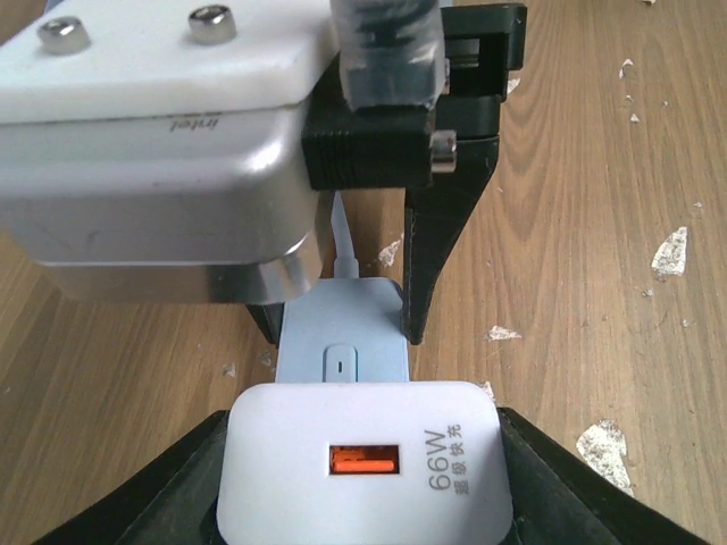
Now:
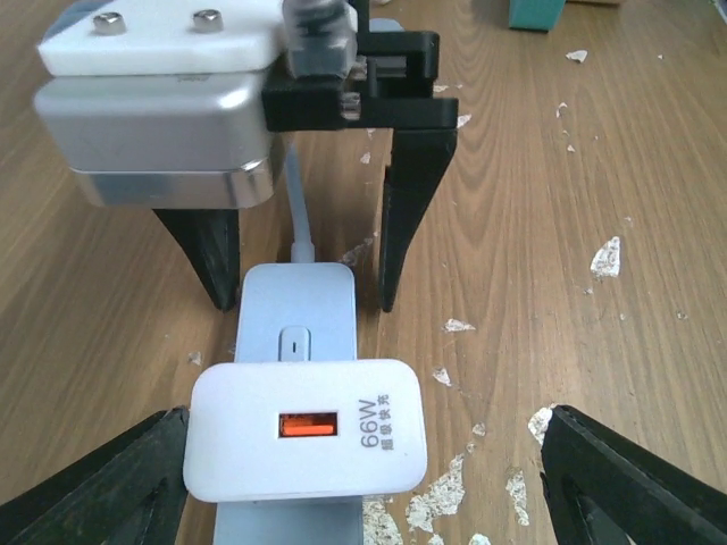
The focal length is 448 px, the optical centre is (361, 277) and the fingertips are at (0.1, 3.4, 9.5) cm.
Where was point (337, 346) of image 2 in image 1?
[388, 365]
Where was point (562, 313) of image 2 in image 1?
[618, 319]
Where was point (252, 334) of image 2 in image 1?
[294, 353]
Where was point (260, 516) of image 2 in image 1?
out of view
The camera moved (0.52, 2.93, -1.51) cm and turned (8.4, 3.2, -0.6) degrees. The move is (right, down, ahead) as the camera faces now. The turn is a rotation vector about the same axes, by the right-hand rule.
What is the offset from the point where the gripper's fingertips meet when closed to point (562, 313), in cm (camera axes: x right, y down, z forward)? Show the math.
Same point in image 1: (618, 319)
Lens distortion: small
Without the rotation = (618, 319) rotated by (-8.4, -3.2, 0.6) degrees = (591, 387)
Disparity in y = 387 - 313 = 74 px
Pixels from centre = 387 - 277 = 110 px
Depth = (focal length × move down - pixels from centre × move ahead) / disparity = (448 × 2.93 - 110 × (-1.51)) / 74 = (1312.64 - (-166.1)) / 74 = 1478.74 / 74 = 20.0 cm
Right of the camera ≈ 9.1 cm
Down from the camera ≈ 1.7 cm
Offset = (right, down, depth) - fingertips = (9.1, 1.7, 20.0) - (0.1, 3.4, 9.5) = (9.0, -1.7, 10.5) cm
Between the fingers? no
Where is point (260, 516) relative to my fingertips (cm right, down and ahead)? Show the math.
Same point in image 1: out of view, so can't triangulate
Estimated depth ≈ 13.0 cm
Right of the camera = (x - centre x) × depth / focal length = (260 - 361) × 13.0 / 448 = -2.9 cm
Down from the camera = (y - centre y) × depth / focal length = (516 - 277) × 13.0 / 448 = 6.9 cm
Offset = (right, down, depth) - fingertips = (-2.9, 6.9, 13.0) - (0.1, 3.4, 9.5) = (-3.0, 3.5, 3.5) cm
Between the fingers? no
